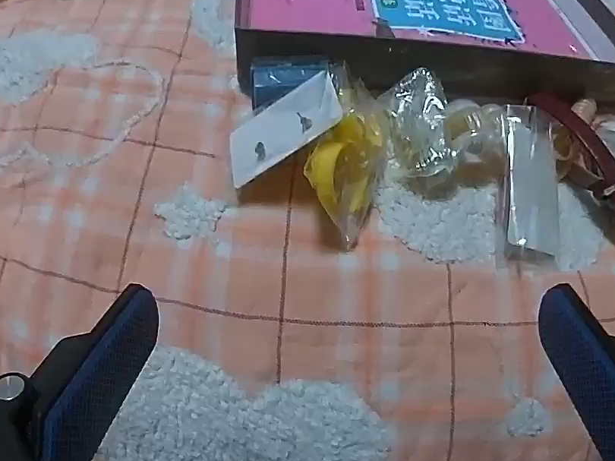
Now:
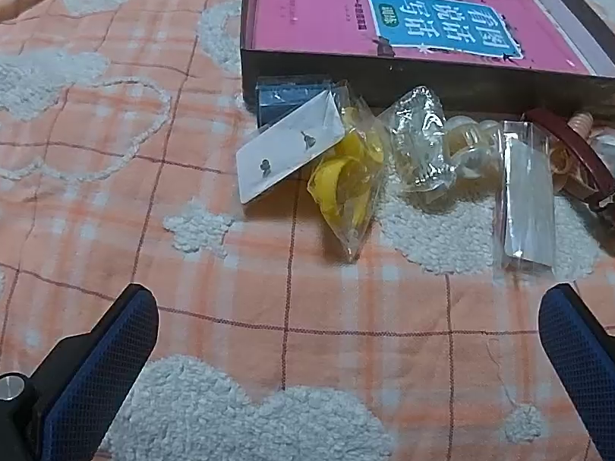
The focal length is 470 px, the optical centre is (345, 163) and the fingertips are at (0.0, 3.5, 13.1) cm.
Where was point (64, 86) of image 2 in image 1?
[54, 69]
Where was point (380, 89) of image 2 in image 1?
[379, 71]
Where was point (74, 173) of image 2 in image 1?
[63, 158]
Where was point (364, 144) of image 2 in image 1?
[362, 127]
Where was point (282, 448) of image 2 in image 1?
[278, 443]
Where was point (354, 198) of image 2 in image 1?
[353, 184]
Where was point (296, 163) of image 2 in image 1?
[292, 146]
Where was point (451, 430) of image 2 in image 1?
[452, 424]
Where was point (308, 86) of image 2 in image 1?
[305, 66]
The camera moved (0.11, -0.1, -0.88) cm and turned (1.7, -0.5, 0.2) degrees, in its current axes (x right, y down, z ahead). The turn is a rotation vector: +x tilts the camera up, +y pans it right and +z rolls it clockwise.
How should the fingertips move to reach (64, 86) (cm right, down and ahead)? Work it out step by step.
In image 1: (54, 69)
Lens distortion: too large to triangulate
Estimated depth ≈ 26.6 cm
Right of the camera ≈ -18.5 cm
Down from the camera ≈ -5.1 cm
Offset = (right, down, depth) − fingertips = (-18.5, -5.1, 26.6) − (0.0, 3.5, 13.1) = (-18.5, -8.6, 13.5) cm
Between the fingers? no
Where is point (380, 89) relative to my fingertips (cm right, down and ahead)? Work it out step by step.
In image 1: (379, 71)
Lens distortion: small
Corrected for the turn = (379, 71) rotated by (-1.7, 0.5, -0.2) degrees = (383, 85)
Parallax in y = 85 − 89 = -4 px, too small to triangulate
Estimated depth ≈ 28.3 cm
Right of the camera = (x − centre x) × depth / focal length = (380 − 345) × 28.3 / 470 = 2.1 cm
Down from the camera = (y − centre y) × depth / focal length = (89 − 163) × 28.3 / 470 = -4.5 cm
Offset = (right, down, depth) − fingertips = (2.1, -4.5, 28.3) − (0.0, 3.5, 13.1) = (2.1, -8.0, 15.2) cm
Between the fingers? no
